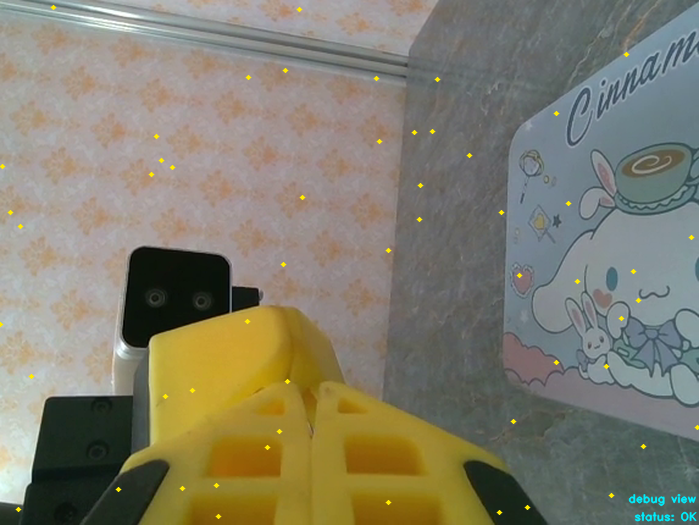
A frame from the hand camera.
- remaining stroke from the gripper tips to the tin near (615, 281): 7.1 cm
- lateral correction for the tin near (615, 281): Right
